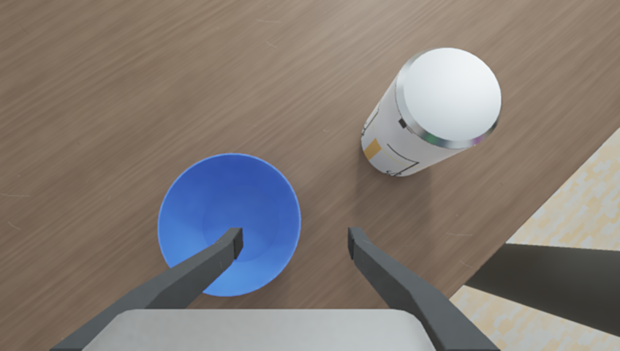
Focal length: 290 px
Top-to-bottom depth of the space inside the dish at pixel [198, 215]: 2 inches
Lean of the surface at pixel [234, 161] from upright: 12°
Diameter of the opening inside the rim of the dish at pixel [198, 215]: 4 inches
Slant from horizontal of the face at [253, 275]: 61°
